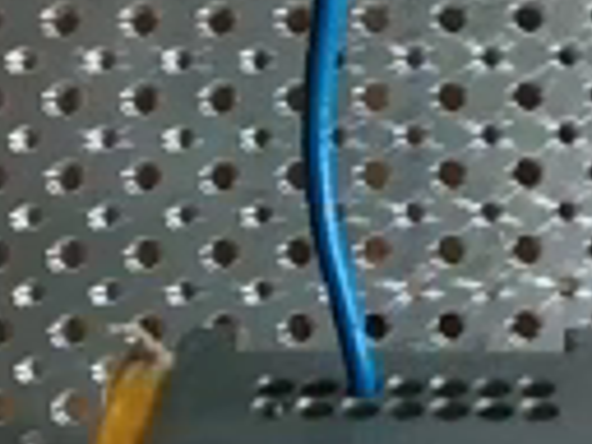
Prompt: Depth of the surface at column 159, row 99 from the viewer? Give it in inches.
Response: 14.4 in

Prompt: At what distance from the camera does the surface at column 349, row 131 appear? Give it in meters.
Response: 0.362 m

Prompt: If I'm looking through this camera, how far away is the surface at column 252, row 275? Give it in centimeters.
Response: 36.4 cm

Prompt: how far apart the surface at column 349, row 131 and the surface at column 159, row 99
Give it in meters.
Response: 0.050 m

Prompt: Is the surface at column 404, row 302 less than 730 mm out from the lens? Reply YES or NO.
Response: YES

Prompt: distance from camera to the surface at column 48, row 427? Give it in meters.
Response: 0.368 m

